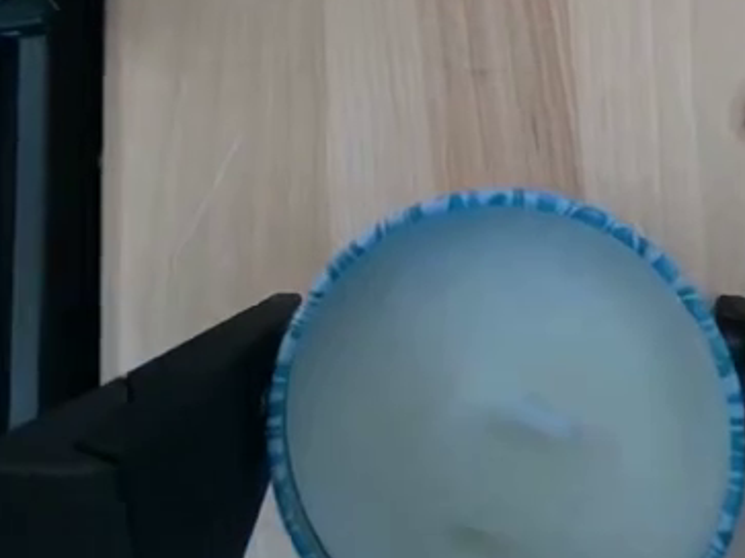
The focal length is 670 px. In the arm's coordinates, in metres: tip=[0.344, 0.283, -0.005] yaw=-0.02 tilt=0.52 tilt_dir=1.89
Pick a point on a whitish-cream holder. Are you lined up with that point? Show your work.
Whitish-cream holder: at (507, 399)
Spot straight below the gripper: (517, 325)
Offset right in the image ≈ 0.000 m
Offset up in the image ≈ -0.009 m
Image right, in the arm's axes = (cos(yaw), sin(yaw)) = (cos(-0.02), sin(-0.02)) = (1.000, -0.020)
Image up, in the arm's axes = (-sin(yaw), cos(yaw)) = (0.020, 1.000)
Move = offset right × image right + offset up × image up = 0.000 × (1.000, -0.020) + (-0.009) × (0.020, 1.000) = (0.000, -0.009) m
Goal = tip + move = (0.344, 0.283) + (0.000, -0.009) = (0.344, 0.274) m
Distance to move = √(0.000² + (-0.009)²) = 0.009 m
Lined up (within 0.02 m)? 0.009 < 0.02, so yes
